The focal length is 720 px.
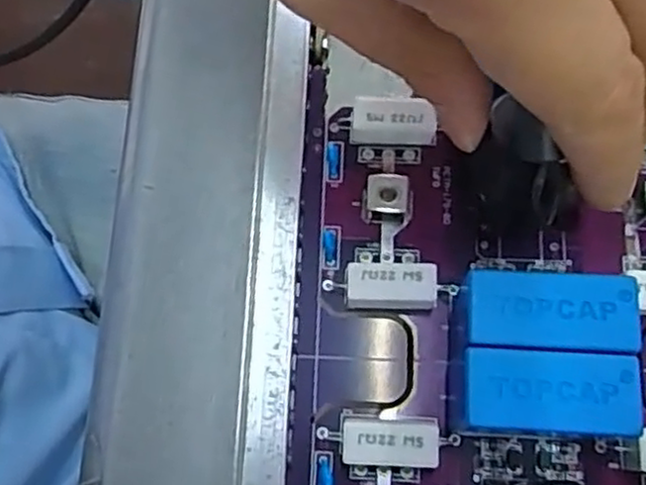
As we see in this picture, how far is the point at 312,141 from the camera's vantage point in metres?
0.198

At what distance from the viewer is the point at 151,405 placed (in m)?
0.166

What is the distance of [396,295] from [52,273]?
0.201m

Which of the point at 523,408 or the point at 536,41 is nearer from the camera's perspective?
the point at 536,41

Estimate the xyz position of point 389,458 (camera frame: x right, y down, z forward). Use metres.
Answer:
(0.015, 0.049, 0.163)

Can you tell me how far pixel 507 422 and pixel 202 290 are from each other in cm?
7.6

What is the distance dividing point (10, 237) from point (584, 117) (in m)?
0.253

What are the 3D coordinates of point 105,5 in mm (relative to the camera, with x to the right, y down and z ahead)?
(-183, -199, 604)

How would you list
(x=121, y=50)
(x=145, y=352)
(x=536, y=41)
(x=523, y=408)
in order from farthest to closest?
1. (x=121, y=50)
2. (x=145, y=352)
3. (x=523, y=408)
4. (x=536, y=41)

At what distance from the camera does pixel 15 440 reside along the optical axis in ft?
0.918

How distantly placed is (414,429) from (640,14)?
9.6 cm

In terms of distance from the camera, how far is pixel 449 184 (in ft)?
0.633

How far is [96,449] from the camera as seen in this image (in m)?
0.164

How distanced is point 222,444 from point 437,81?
9.3 centimetres

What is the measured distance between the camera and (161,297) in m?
0.175

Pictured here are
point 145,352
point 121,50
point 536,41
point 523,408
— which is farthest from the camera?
point 121,50

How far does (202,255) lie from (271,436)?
0.047m

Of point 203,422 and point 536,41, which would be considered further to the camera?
point 203,422

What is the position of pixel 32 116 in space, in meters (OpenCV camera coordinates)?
(-0.155, -0.067, 0.379)

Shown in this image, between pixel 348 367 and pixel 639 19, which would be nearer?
pixel 639 19

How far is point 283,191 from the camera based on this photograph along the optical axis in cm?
18.8

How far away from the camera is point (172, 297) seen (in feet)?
0.573

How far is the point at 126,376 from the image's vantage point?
16.9 cm
